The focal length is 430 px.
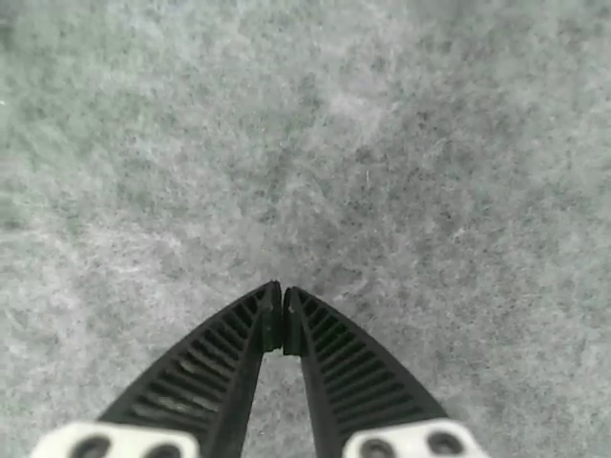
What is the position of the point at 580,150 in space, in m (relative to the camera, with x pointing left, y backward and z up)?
(-0.084, -0.136, 0.025)

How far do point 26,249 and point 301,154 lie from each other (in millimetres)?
87

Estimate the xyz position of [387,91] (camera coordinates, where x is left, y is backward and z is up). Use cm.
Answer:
(-2.2, -13.2, 4.2)

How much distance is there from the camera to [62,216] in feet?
0.425

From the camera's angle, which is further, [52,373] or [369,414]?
[52,373]

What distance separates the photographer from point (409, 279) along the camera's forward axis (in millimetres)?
136

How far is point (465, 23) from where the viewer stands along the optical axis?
0.132 m

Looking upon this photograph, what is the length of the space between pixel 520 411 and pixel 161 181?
135 mm

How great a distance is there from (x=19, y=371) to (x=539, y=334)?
6.42 inches

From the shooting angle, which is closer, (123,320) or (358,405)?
(358,405)

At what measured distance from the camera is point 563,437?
0.141 metres

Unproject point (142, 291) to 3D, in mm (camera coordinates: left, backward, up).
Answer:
(52, -131, -19)

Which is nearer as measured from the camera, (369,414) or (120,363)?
(369,414)

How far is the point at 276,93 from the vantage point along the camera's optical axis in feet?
0.428

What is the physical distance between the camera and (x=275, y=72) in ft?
0.427

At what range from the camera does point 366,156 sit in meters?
0.133

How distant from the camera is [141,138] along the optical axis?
130mm

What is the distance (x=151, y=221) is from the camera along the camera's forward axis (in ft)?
0.429

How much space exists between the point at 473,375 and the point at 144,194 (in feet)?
0.385

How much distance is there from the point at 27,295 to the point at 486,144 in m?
0.148

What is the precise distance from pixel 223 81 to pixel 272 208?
0.134 ft
